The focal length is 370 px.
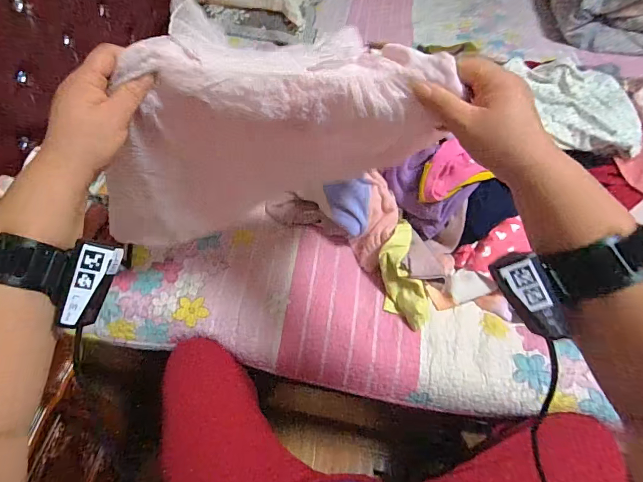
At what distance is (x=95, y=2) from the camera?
890mm

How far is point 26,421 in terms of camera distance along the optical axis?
26.4 cm

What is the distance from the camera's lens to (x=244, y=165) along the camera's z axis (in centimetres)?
76.4

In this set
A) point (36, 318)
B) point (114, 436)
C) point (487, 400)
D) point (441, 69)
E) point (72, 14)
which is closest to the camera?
point (36, 318)

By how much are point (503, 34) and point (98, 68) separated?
139.5 cm

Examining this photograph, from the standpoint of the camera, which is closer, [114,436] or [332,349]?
[332,349]

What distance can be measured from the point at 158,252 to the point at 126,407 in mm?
332

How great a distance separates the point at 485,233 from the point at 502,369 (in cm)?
22.6

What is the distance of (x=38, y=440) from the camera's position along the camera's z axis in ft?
1.70

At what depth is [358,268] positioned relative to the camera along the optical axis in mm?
735

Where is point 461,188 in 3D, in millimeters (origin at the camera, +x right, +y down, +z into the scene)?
(240, -95, 665)

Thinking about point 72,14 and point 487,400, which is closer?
point 487,400

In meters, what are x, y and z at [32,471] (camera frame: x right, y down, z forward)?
(-0.414, 0.327, 0.520)

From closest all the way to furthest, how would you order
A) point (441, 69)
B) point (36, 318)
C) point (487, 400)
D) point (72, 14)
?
point (36, 318) → point (441, 69) → point (487, 400) → point (72, 14)

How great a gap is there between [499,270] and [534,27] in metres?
1.43

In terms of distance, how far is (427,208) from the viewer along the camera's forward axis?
0.70 meters

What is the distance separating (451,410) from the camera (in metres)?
0.67

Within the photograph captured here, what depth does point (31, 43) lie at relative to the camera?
72.9 cm

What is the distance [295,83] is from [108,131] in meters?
0.17

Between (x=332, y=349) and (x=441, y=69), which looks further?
(x=332, y=349)

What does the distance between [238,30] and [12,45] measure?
0.69 m

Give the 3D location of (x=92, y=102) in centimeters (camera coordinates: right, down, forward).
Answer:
(-19.7, -11.9, 28.8)

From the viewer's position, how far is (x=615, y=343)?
12.08 inches
